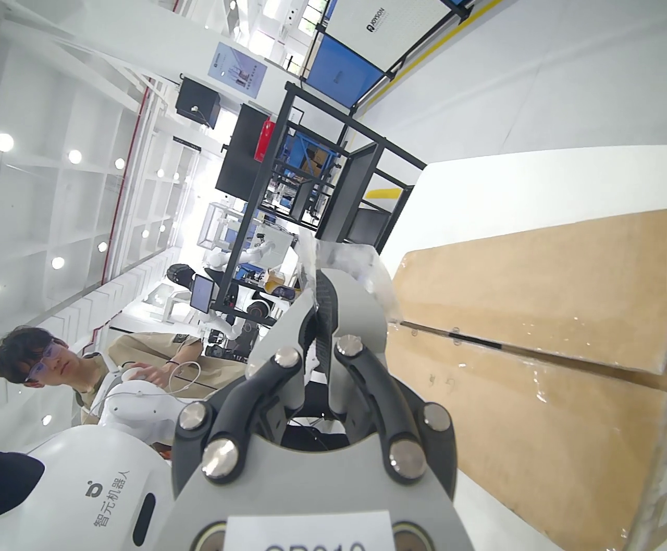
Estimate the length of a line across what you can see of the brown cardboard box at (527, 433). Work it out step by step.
True span ~ 11.4 cm
Opposite edges: (513, 511), (542, 360)
Span in pixels = sqrt((542 - 513)**2 + (511 - 360)**2) = 154 px
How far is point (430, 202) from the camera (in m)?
0.671
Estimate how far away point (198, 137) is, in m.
4.247
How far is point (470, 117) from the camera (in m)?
1.495
